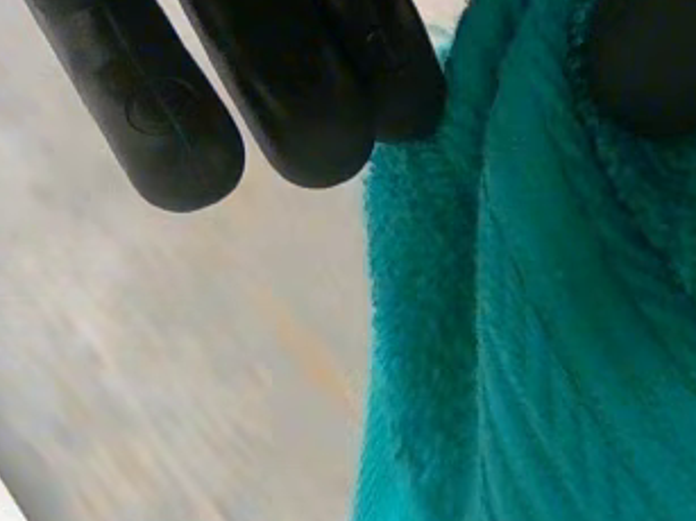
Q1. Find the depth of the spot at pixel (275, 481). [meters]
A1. The depth is 0.597 meters.

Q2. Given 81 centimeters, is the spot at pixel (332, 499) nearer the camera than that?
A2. Yep.

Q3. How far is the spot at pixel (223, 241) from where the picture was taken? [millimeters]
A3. Somewhere near 644 millimeters.

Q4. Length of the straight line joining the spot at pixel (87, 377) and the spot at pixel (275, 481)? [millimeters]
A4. Roughly 172 millimeters.

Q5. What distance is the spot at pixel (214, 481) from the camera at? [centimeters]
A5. Approximately 61.5 centimeters.

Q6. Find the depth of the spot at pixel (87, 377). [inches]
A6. Looks like 26.5 inches.

